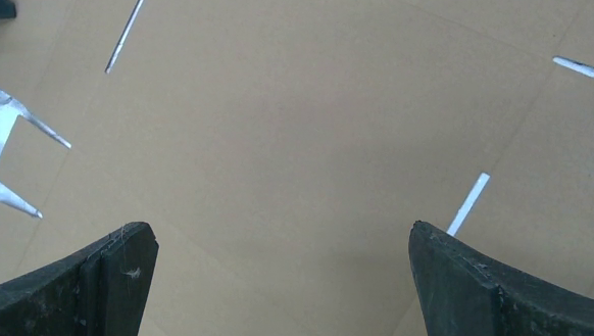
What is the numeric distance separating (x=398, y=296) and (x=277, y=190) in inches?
3.47

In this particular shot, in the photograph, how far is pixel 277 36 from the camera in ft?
0.87

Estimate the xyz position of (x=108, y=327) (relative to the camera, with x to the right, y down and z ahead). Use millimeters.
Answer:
(-48, 41, 112)

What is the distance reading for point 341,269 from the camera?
237 mm

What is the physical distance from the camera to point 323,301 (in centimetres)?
23.9

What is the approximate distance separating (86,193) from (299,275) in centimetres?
17.2

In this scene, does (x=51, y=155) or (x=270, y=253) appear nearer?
(x=270, y=253)

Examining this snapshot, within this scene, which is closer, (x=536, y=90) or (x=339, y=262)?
(x=536, y=90)

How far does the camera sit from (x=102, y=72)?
321 mm

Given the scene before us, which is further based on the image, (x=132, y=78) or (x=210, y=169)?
(x=132, y=78)

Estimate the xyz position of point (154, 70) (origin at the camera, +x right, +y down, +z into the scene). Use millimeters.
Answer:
(-97, -66, 301)

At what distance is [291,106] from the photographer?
258 millimetres

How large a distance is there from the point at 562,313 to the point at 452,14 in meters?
0.19

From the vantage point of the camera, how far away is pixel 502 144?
212 millimetres

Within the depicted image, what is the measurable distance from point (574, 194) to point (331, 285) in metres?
0.12

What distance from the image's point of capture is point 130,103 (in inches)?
12.08

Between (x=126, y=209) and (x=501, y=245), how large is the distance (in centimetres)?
23.2

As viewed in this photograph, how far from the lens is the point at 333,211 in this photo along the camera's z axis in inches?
9.53

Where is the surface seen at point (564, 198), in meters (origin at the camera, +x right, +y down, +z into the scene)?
(0.122, 0.014, 0.200)

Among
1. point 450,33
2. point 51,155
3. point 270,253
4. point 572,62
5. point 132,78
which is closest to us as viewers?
point 572,62

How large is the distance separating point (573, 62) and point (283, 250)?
0.17 meters

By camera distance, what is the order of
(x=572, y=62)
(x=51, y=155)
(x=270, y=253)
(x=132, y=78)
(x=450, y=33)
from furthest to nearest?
(x=51, y=155), (x=132, y=78), (x=270, y=253), (x=450, y=33), (x=572, y=62)

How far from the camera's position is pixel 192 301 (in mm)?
271
